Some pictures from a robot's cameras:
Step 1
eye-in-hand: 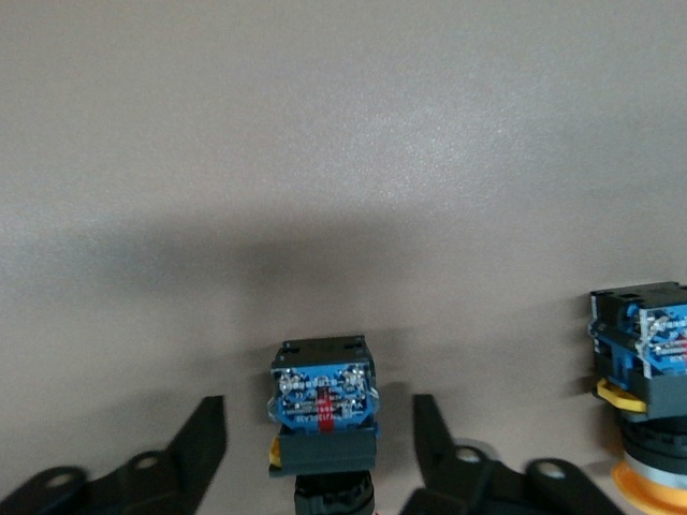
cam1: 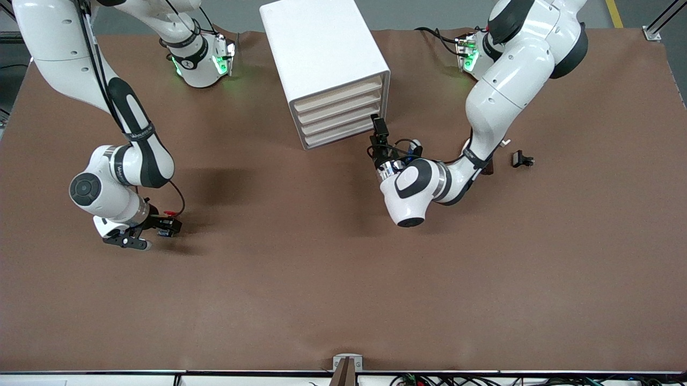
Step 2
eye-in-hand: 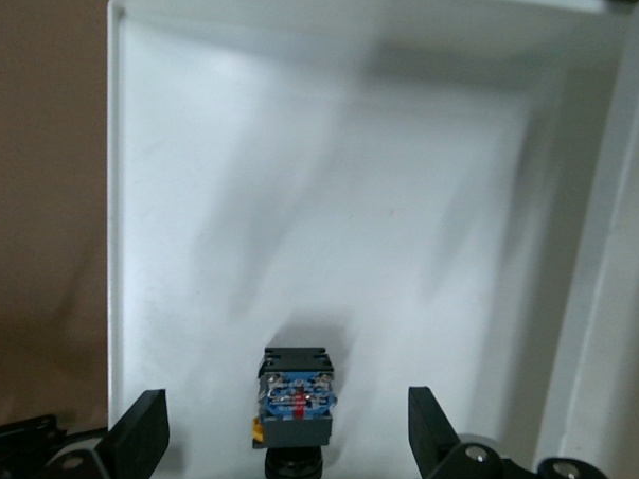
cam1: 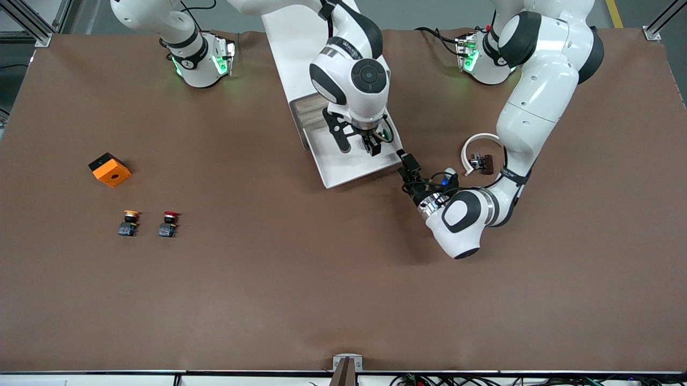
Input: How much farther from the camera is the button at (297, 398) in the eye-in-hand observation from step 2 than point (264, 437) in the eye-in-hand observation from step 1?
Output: 2.7 centimetres.
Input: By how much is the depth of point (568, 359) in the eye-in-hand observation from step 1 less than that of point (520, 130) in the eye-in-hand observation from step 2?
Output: 5.8 centimetres.
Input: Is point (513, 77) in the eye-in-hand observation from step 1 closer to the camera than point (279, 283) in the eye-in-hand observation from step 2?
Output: Yes.
